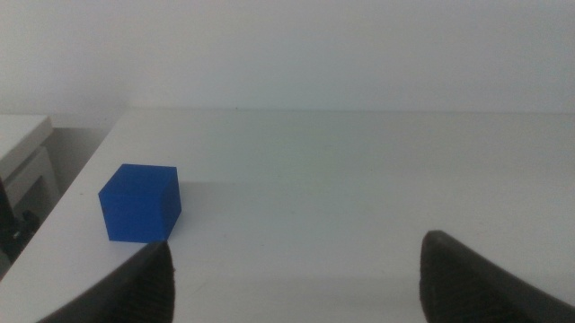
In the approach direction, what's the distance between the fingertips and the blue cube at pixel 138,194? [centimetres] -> 20.9
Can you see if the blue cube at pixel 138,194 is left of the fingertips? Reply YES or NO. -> YES
